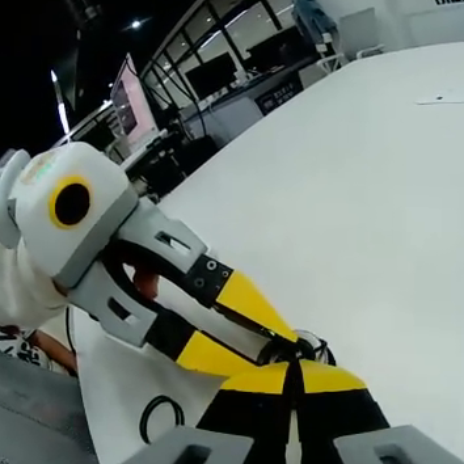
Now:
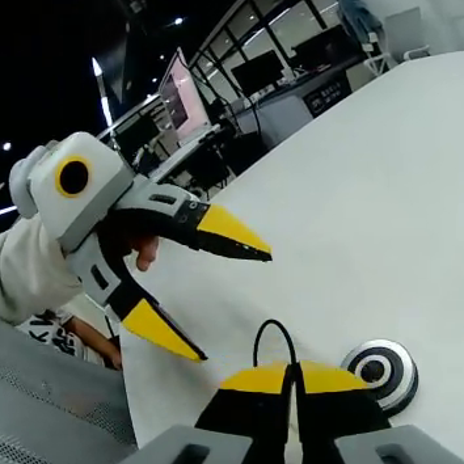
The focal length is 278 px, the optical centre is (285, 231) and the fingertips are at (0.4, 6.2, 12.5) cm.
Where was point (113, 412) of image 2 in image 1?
[76, 419]
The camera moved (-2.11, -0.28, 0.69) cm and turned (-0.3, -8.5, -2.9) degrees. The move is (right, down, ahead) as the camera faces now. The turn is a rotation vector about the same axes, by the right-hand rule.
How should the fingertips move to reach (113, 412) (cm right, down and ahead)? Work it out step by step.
Same point in image 1: (76, 419)
Lens distortion: too large to triangulate
Estimated depth ≈ 19.9 cm
Right of the camera ≈ -17.7 cm
Down from the camera ≈ 18.6 cm
Offset = (right, down, depth) − fingertips = (-17.7, 18.6, 19.9) − (0.4, 6.2, 12.5) = (-18.1, 12.4, 7.4) cm
Between the fingers? no
